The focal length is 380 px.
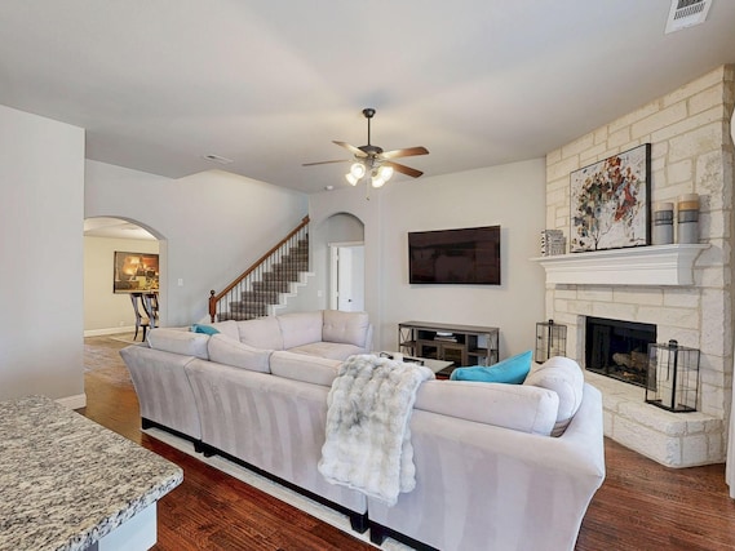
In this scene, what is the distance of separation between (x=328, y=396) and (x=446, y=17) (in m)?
2.21

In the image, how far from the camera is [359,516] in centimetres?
203

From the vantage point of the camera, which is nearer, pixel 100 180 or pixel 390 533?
pixel 390 533

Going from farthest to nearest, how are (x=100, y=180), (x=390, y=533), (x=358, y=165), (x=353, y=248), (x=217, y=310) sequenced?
(x=353, y=248), (x=217, y=310), (x=100, y=180), (x=358, y=165), (x=390, y=533)

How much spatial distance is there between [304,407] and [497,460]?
1.04 metres

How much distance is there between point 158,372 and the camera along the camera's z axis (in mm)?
3034

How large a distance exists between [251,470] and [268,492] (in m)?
0.28

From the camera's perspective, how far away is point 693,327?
2.92 meters

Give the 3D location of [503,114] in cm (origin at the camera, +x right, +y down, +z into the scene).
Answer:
(123, -147, 349)

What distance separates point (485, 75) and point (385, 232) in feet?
11.8

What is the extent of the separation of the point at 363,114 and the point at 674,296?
9.77 feet

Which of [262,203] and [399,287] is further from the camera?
[262,203]

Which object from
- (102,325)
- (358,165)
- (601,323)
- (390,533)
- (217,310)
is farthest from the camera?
(102,325)

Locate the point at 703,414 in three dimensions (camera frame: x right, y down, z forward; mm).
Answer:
(2469, 1026, 2814)

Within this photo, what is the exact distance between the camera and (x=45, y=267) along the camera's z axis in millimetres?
3642

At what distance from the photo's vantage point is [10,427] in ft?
3.59

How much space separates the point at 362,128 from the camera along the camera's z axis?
380 centimetres

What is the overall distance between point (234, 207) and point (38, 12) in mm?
4744

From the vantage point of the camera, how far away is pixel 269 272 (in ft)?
24.2

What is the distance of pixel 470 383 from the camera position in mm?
1792

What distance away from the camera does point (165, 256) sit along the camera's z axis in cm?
589

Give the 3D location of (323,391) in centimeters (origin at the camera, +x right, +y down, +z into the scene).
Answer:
(-24, 63, 208)
